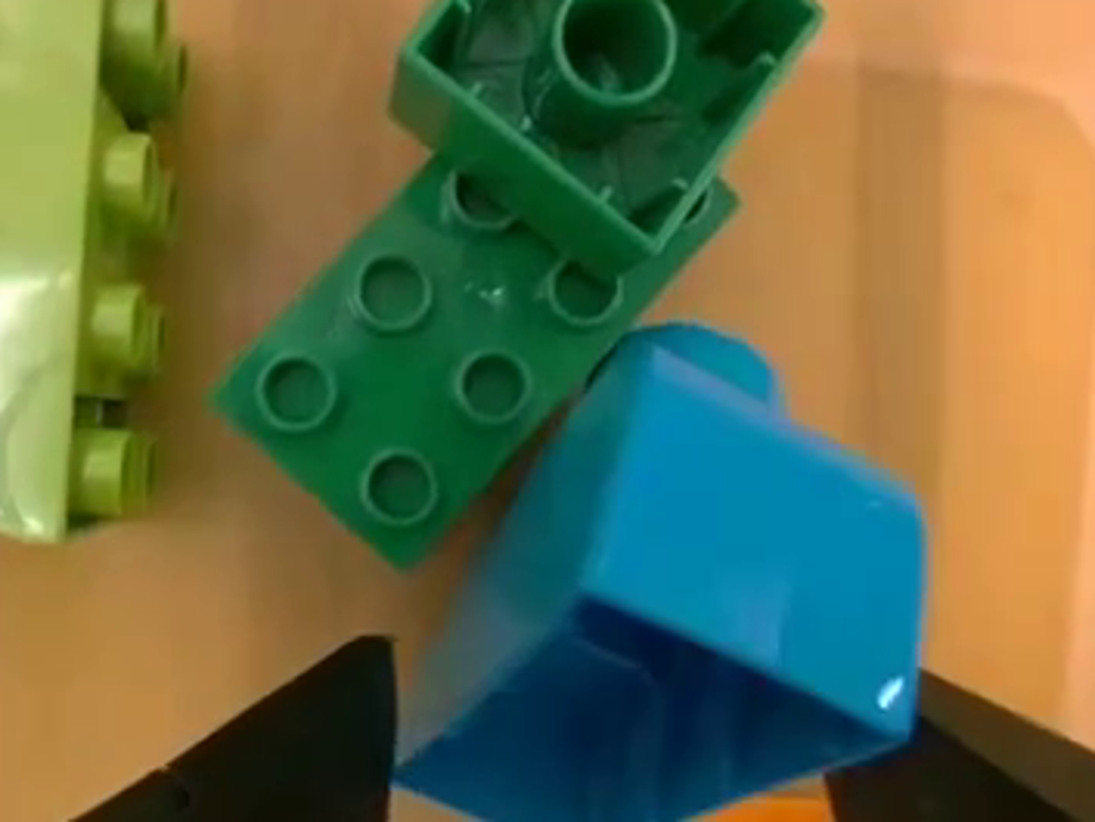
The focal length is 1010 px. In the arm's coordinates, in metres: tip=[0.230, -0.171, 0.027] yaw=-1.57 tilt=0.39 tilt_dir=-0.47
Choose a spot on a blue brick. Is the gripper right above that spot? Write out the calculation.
Blue brick: at (671, 606)
Spot straight below the gripper: (591, 673)
Error right in the image ≈ -0.004 m
Error up in the image ≈ 0.012 m
Image right, in the arm's axes = (cos(yaw), sin(yaw)) = (cos(-1.57), sin(-1.57)) = (0.001, -1.000)
Image up, in the arm's axes = (-sin(yaw), cos(yaw)) = (1.000, 0.001)
Move = error right × image right + error up × image up = -0.004 × (0.001, -1.000) + 0.012 × (1.000, 0.001) = (0.012, 0.004) m
Target = tip + move = (0.230, -0.171) + (0.012, 0.004) = (0.242, -0.167) m
Distance to move = √(0.012² + 0.004²) = 0.013 m
Lined up (within 0.02 m)? 0.013 < 0.02, so yes
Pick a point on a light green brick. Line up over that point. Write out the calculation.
Light green brick: at (17, 243)
Spot straight below the gripper: (591, 673)
Error right in the image ≈ -0.063 m
Error up in the image ≈ 0.047 m
Image right, in the arm's axes = (cos(yaw), sin(yaw)) = (cos(-1.57), sin(-1.57)) = (0.001, -1.000)
Image up, in the arm's axes = (-sin(yaw), cos(yaw)) = (1.000, 0.001)
Move = error right × image right + error up × image up = -0.063 × (0.001, -1.000) + 0.047 × (1.000, 0.001) = (0.047, 0.063) m
Target = tip + move = (0.230, -0.171) + (0.047, 0.063) = (0.277, -0.108) m
Distance to move = √(0.047² + 0.063²) = 0.079 m
Lined up before moving (within 0.02 m)? 0.079 ≥ 0.02, so no
